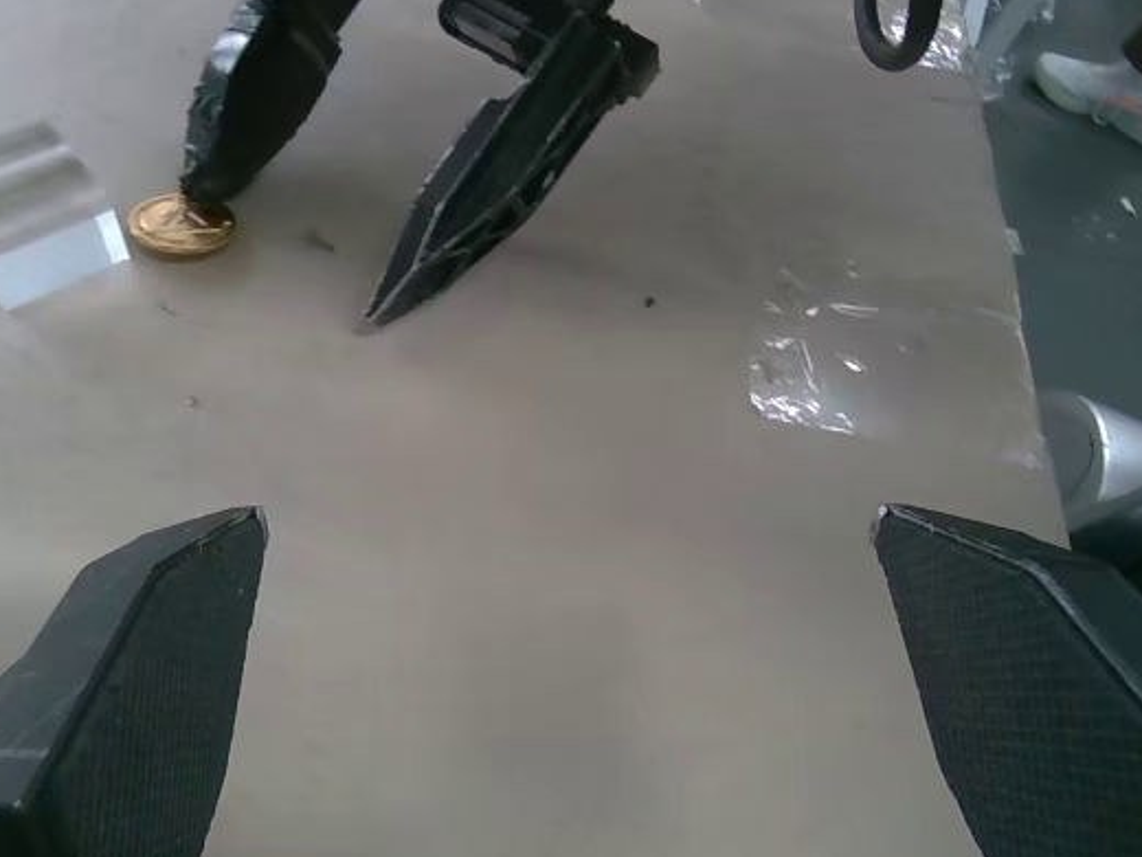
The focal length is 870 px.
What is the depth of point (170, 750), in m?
0.07
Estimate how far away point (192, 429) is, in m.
0.17
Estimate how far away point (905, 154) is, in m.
0.24
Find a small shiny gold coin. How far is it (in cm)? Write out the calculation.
Pixel: (176, 229)
Edge pixels: (128, 225), (233, 225)
Span in pixels = 233 − 128 = 105 px
Actual span ≈ 2.3 cm
Depth = focal length × actual span / span in pixels = 870 × 2.3 / 105 = 19.1 cm
